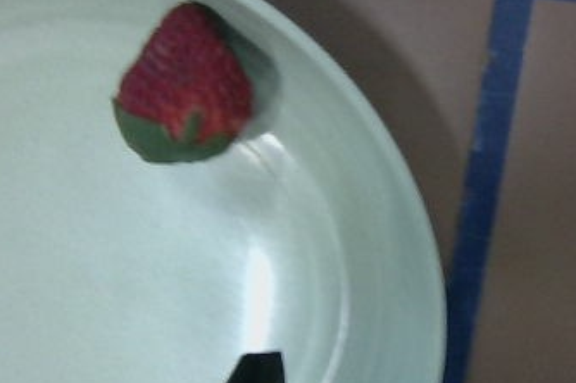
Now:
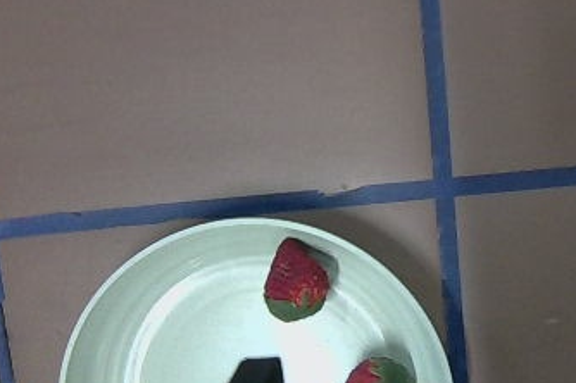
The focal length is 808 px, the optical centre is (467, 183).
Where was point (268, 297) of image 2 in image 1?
[119, 106]
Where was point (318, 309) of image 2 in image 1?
[215, 153]
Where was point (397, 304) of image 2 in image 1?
[377, 180]
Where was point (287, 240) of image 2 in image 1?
[187, 5]
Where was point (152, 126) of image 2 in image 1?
out of view
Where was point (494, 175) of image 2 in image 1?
out of view
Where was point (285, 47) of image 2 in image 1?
out of view
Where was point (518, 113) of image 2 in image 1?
out of view
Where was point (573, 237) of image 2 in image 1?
out of view
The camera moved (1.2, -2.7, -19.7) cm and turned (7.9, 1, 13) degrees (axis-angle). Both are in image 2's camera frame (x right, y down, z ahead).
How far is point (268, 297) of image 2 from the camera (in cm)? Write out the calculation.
Same point in image 1: (119, 106)
Lens distortion: small
Corrected for the turn = (119, 106) rotated by (-7.9, -1, -13) degrees = (105, 299)
Shift in x = 105 - 268 = -163 px
Pixels from centre = 105 - 467 = -362 px
Depth = (focal length * move right - pixels from centre * move ahead) / shift = (808 * 1.2 - (-362) * (-19.7)) / (-163) = (969.6 - 7131.4) / (-163) = -6161.8 / (-163) = 37.8 cm
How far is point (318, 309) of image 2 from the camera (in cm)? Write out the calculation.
Same point in image 1: (215, 153)
Lens distortion: small
Corrected for the turn = (215, 153) rotated by (-7.9, -1, -13) degrees = (210, 324)
Shift in x = 210 - 318 = -108 px
Pixels from centre = 210 - 467 = -257 px
Depth = (focal length * move right - pixels from centre * move ahead) / shift = (808 * 1.2 - (-257) * (-19.7)) / (-108) = (969.6 - 5062.9) / (-108) = -4093.3 / (-108) = 37.9 cm
